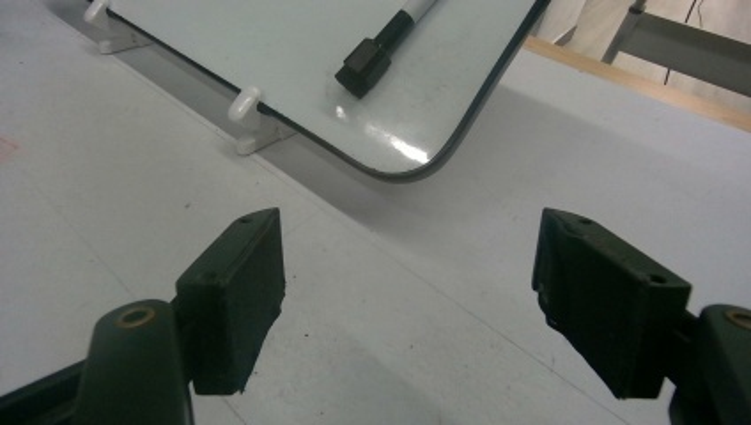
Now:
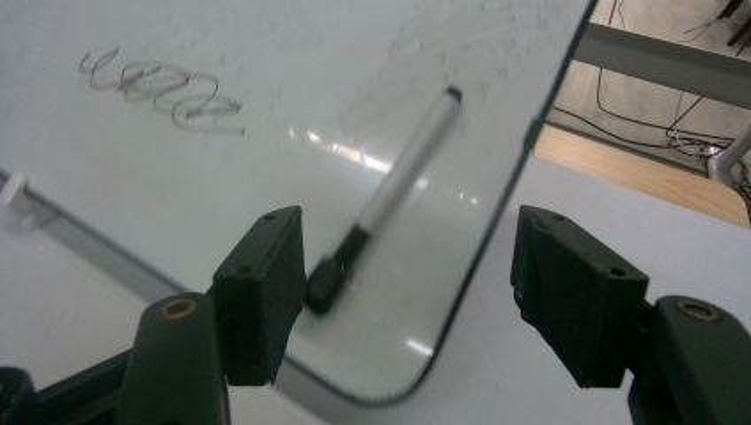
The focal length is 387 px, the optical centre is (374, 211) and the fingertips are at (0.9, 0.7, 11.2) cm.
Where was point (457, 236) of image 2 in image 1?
[493, 30]
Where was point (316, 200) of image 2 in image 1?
out of view
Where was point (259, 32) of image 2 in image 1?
out of view
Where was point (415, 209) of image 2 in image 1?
[457, 3]
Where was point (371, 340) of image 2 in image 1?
[399, 121]
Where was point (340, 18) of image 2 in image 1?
out of view
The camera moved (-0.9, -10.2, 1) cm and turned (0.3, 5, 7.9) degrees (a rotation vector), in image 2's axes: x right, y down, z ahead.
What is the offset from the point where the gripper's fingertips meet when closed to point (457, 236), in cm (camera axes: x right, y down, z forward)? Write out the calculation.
Match in image 1: (493, 30)
Lens distortion: small
With the camera's turn undone = (493, 30) rotated by (-0.3, -5, -7.9) degrees = (432, 24)
Shift in y = 24 - 236 = -212 px
Pixels from centre = 24 - 211 = -187 px
Depth = (focal length * move down - pixels from centre * move ahead) / shift = (387 * (-10.2) - (-187) * 1) / (-212) = (-3947.4 - (-187)) / (-212) = -3760.4 / (-212) = 17.7 cm
Right of the camera = (x - centre x) * depth / focal length = (457 - 374) * 17.7 / 387 = 3.8 cm
Down from the camera = (y - centre y) * depth / focal length = (236 - 211) * 17.7 / 387 = 1.1 cm
From the fingertips = (right, down, depth) - fingertips = (3.8, 1.1, 17.7) - (0.9, 0.7, 11.2) = (2.9, 0.4, 6.5) cm
Between the fingers? no
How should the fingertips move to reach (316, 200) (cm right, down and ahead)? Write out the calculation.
Match in image 1: out of view, so can't triangulate
Depth ~ 19.2 cm
Right of the camera = (x - centre x) * depth / focal length = (316 - 374) * 19.2 / 387 = -2.9 cm
Down from the camera = (y - centre y) * depth / focal length = (200 - 211) * 19.2 / 387 = -0.5 cm
From the fingertips = (right, down, depth) - fingertips = (-2.9, -0.5, 19.2) - (0.9, 0.7, 11.2) = (-3.8, -1.2, 8.0) cm
Between the fingers? no
